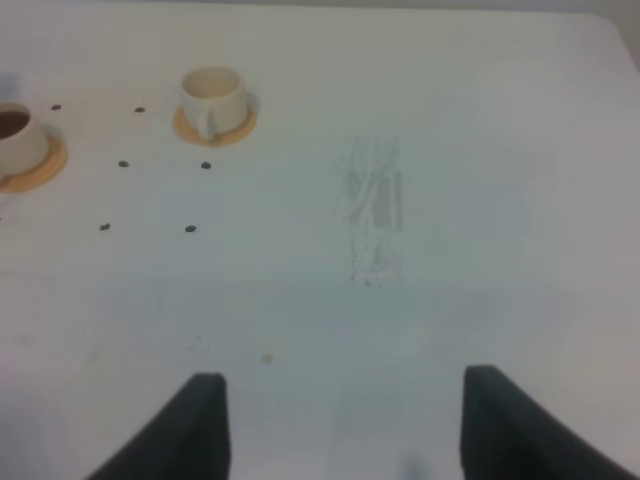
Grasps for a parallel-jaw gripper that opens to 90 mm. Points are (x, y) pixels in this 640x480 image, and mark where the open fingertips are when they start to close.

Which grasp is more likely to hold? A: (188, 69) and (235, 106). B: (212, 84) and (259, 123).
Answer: B

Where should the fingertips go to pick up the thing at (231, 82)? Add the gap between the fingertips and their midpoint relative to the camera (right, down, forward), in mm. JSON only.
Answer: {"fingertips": [[166, 123], [264, 101]], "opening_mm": 88, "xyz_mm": [-93, -114, 540]}

